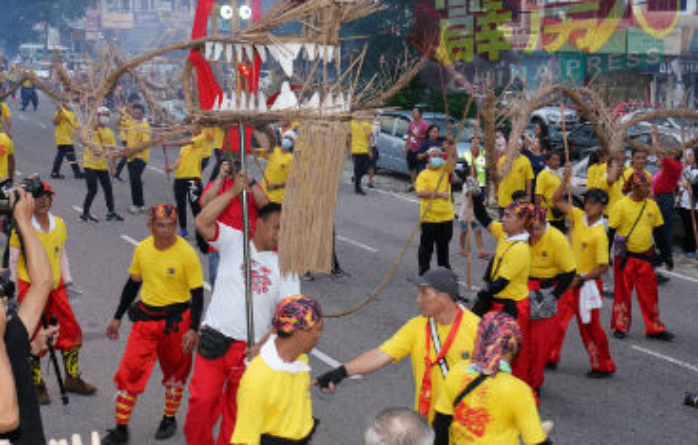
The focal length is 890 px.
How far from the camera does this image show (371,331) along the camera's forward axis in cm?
975

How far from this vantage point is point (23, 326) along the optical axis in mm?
3854

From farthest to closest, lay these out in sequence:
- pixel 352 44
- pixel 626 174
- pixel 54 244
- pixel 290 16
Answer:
pixel 352 44 > pixel 626 174 > pixel 54 244 > pixel 290 16

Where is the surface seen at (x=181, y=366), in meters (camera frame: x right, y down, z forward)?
(-1.26, 1.08, 6.78)

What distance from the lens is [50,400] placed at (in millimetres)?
7454

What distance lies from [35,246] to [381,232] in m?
11.4

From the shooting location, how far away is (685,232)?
14036mm

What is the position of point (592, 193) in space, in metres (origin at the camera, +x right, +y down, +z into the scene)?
(2.31, -0.28, 8.55)

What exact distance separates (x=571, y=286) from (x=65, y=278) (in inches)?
173

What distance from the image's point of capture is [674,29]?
124 feet

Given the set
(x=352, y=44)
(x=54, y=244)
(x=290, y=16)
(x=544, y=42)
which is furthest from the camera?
(x=544, y=42)

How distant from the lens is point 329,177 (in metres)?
5.48

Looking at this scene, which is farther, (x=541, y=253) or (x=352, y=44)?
(x=352, y=44)

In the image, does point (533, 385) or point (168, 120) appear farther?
point (533, 385)

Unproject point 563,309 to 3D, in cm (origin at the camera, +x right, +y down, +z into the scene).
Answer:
(194, 78, 822)

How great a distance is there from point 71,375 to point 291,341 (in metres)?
3.83

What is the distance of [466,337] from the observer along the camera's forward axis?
5.02 meters

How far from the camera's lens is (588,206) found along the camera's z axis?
28.2 feet

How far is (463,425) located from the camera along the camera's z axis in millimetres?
4407

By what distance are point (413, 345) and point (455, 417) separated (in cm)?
76

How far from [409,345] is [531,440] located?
40.2 inches

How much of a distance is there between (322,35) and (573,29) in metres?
33.3

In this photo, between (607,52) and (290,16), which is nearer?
(290,16)
